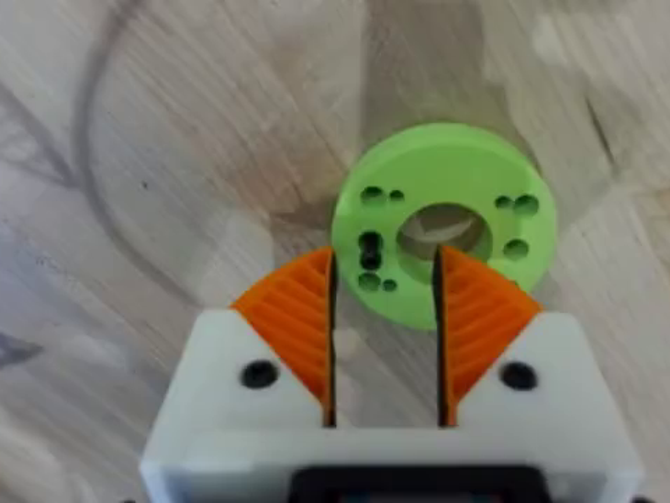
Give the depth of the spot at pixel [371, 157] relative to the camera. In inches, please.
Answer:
Approximately 7.5in.
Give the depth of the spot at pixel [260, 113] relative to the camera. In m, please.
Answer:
I'd estimate 0.199m.
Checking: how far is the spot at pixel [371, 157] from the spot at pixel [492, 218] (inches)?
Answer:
approx 2.0in
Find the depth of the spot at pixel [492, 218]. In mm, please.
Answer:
Around 191mm.
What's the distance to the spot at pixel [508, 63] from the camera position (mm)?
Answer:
181mm or so.
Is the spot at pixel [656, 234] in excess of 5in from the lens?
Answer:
Yes.
